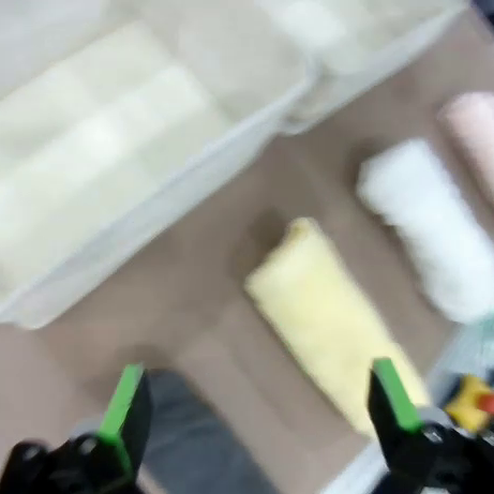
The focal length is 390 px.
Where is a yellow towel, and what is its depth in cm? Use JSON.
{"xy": [329, 322], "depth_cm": 31.2}
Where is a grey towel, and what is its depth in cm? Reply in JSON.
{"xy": [200, 439], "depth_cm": 26.5}
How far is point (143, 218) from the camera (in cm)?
24.2
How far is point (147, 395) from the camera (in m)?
0.13
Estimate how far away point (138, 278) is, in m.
0.33
